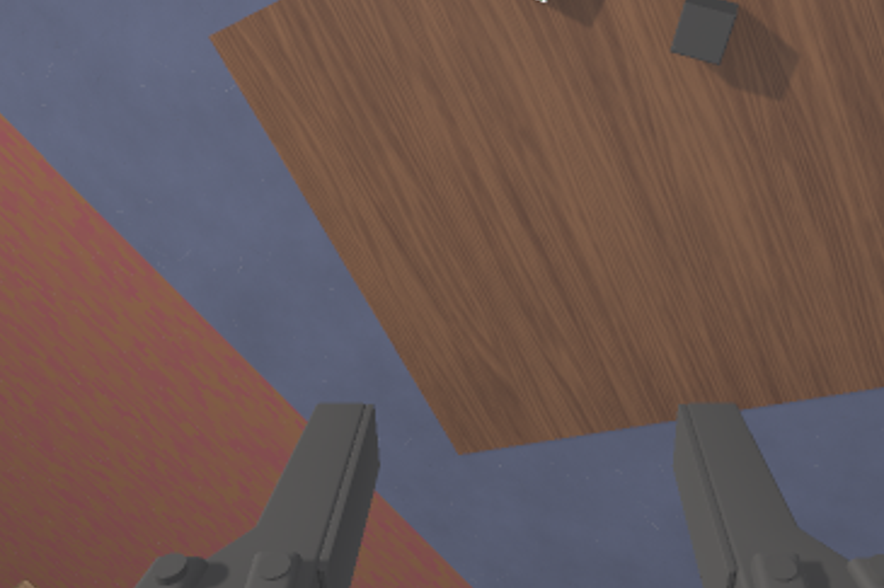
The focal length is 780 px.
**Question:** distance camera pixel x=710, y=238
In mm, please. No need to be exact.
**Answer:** 441 mm

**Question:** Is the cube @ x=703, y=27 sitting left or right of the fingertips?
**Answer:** right

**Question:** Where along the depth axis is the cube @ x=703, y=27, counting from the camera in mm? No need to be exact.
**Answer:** 364 mm

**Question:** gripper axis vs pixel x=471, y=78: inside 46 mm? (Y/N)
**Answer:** Y

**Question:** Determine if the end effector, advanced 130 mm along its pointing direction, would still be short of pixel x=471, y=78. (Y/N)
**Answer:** Y

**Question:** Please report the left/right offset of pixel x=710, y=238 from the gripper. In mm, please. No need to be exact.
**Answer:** 105 mm right

